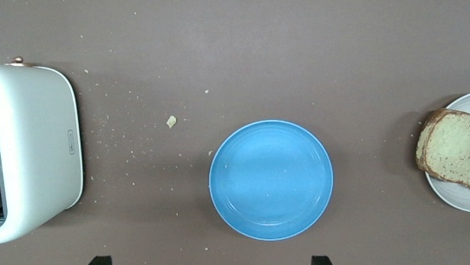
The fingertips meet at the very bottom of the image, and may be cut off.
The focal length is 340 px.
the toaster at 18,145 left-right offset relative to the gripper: left by 246 mm
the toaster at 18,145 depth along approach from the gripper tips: 235 mm
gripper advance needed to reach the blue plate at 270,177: 390 mm
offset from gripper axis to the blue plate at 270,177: right by 70 mm and down by 41 mm
